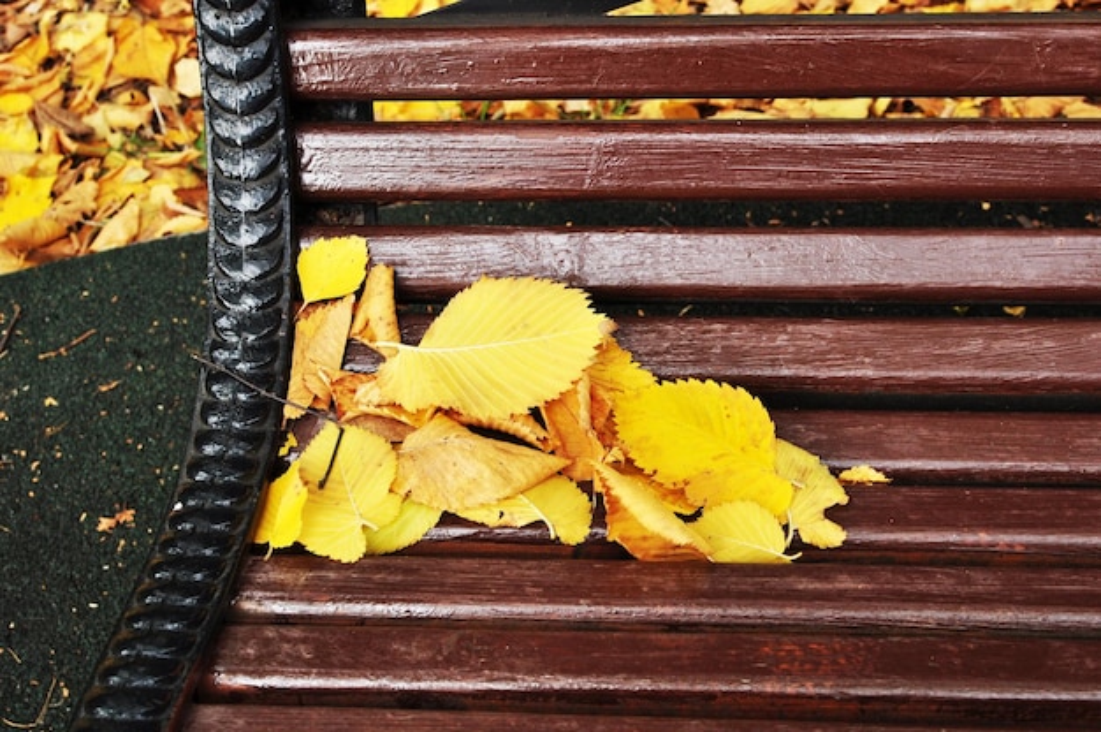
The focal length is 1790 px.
Input: How much length does the dry brown leaf at x=466, y=467 have? [cm] Round it. Digits only.
Output: 8
Input: Which spans more at its longest, the pile of yellow leaves at x=519, y=428 or the yellow leaf at x=496, y=349?
Output: pile of yellow leaves
Input: What's the actual width across the yellow leaf at x=496, y=349? [cm] Round it. Digits only.
Output: 7
